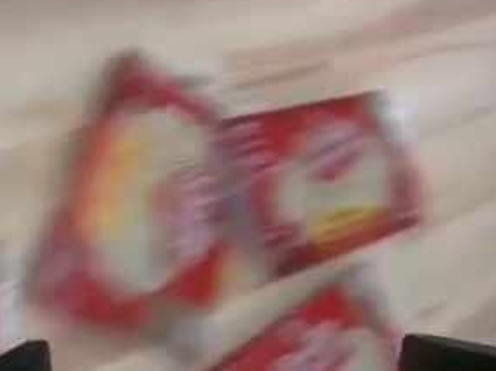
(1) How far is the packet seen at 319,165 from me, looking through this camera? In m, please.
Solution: 0.395 meters
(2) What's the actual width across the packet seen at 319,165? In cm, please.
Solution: 10.6 centimeters
